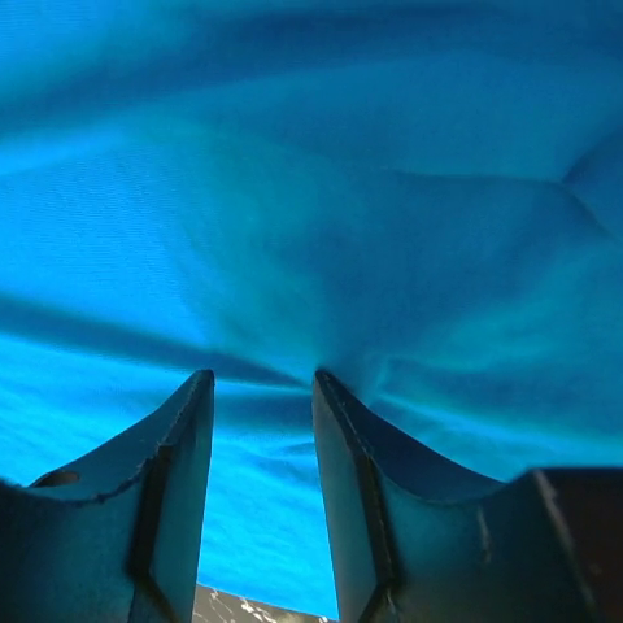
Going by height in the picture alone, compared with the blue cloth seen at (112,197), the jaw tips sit lower.
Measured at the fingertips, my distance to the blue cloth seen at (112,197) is 7.0 cm.
